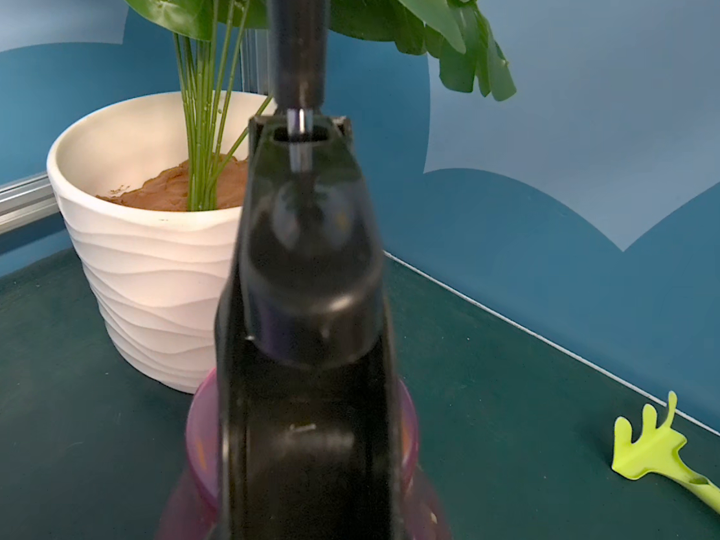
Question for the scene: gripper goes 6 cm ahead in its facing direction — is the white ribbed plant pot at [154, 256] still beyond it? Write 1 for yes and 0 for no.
1

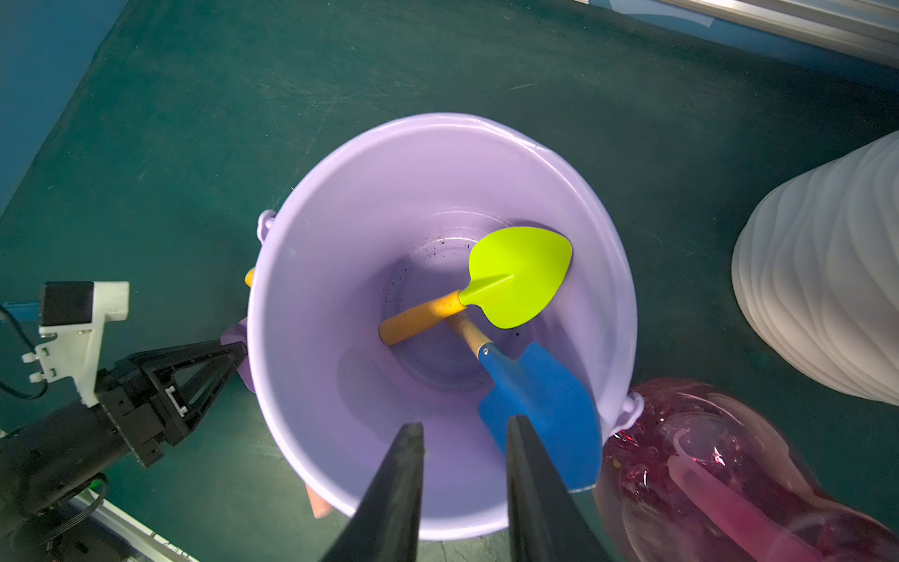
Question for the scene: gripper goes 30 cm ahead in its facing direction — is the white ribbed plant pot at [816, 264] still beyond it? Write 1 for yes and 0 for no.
0

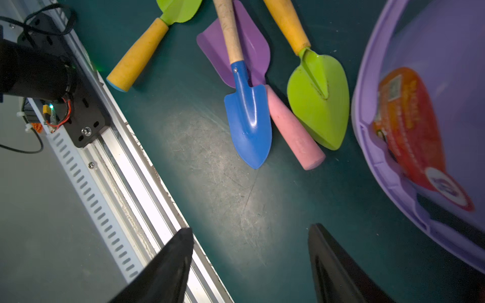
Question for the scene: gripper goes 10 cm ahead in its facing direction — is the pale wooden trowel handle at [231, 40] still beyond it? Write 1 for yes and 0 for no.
1

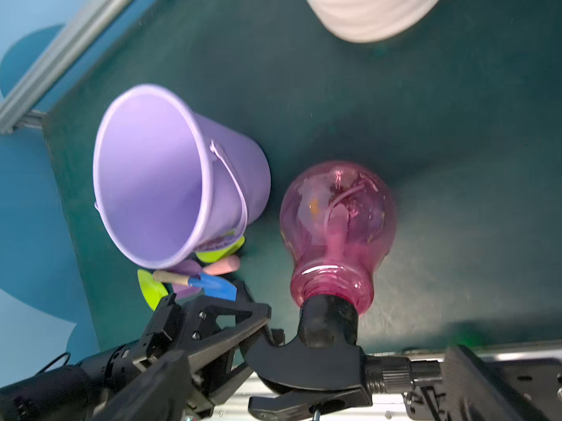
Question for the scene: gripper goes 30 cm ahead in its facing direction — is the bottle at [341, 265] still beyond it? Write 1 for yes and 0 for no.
0

